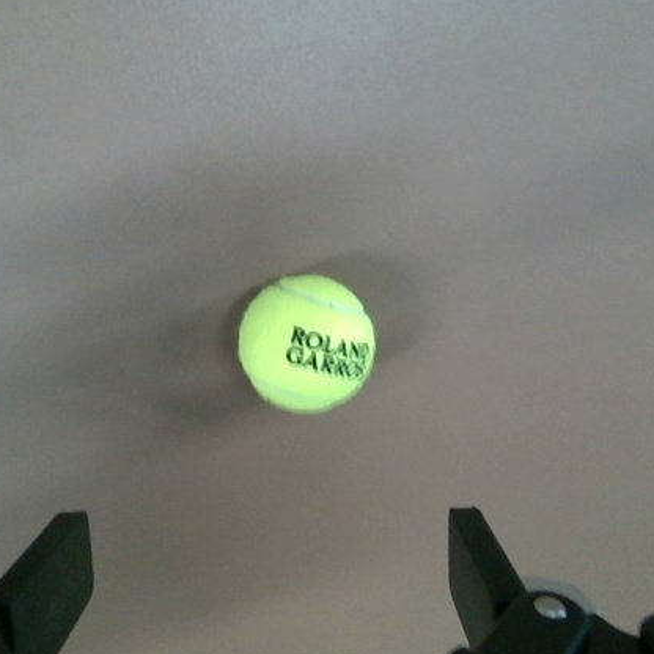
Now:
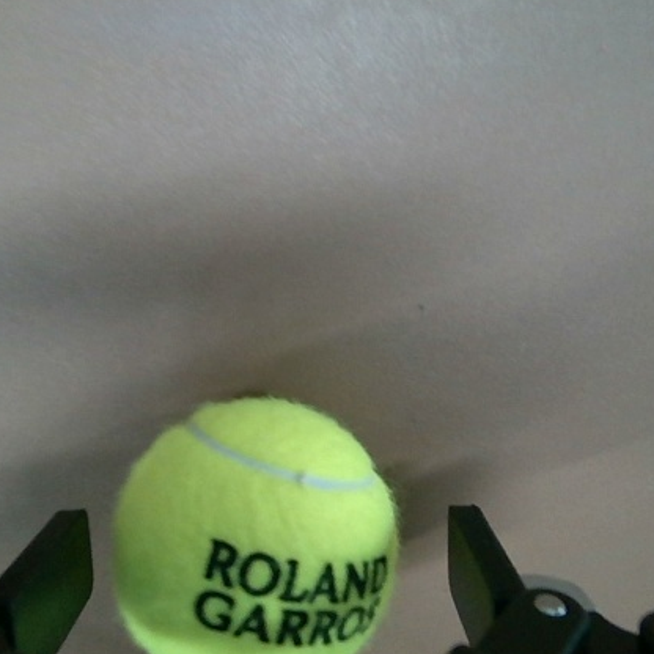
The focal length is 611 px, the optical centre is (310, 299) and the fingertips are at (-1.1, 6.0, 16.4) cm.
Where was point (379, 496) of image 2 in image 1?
[365, 319]
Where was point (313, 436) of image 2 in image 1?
[336, 288]
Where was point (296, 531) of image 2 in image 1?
[329, 325]
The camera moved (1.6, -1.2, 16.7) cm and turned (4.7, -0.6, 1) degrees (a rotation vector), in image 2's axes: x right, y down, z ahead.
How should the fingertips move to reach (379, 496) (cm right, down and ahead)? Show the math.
Same point in image 1: (365, 319)
Lens distortion: small
Corrected for the turn = (365, 319) rotated by (-4.7, 0.6, -1) degrees = (373, 368)
Disparity in y = 368 - 496 = -128 px
Pixels from centre = 368 - 299 = 69 px
Depth = (focal length · move down - pixels from centre · move ahead) / disparity = (611 · (-1.2) - 69 · 16.7) / (-128) = (-733.2 - 1152.3) / (-128) = -1885.5 / (-128) = 14.7 cm
Right of the camera = (x - centre x) · depth / focal length = (379 - 310) · 14.7 / 611 = 1.7 cm
Down from the camera = (y - centre y) · depth / focal length = (496 - 299) · 14.7 / 611 = 4.7 cm
Offset = (right, down, depth) - fingertips = (1.7, 4.7, 14.7) - (-1.1, 6.0, 16.4) = (2.8, -1.3, -1.7) cm
Would closing now pinch that exact spot? maybe
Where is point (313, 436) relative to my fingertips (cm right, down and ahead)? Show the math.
Same point in image 1: (336, 288)
Lens distortion: small
Corrected for the turn = (336, 288) rotated by (-4.7, 0.6, -1) degrees = (343, 338)
Disparity in y = 338 - 436 = -98 px
Pixels from centre = 338 - 299 = 39 px
Depth = (focal length · move down - pixels from centre · move ahead) / disparity = (611 · (-1.2) - 39 · 16.7) / (-98) = (-733.2 - 651.3) / (-98) = -1384.5 / (-98) = 14.1 cm
Right of the camera = (x - centre x) · depth / focal length = (313 - 310) · 14.1 / 611 = 0.1 cm
Down from the camera = (y - centre y) · depth / focal length = (436 - 299) · 14.1 / 611 = 3.2 cm
Offset = (right, down, depth) - fingertips = (0.1, 3.2, 14.1) - (-1.1, 6.0, 16.4) = (1.2, -2.8, -2.3) cm
Would closing now pinch that exact spot? no
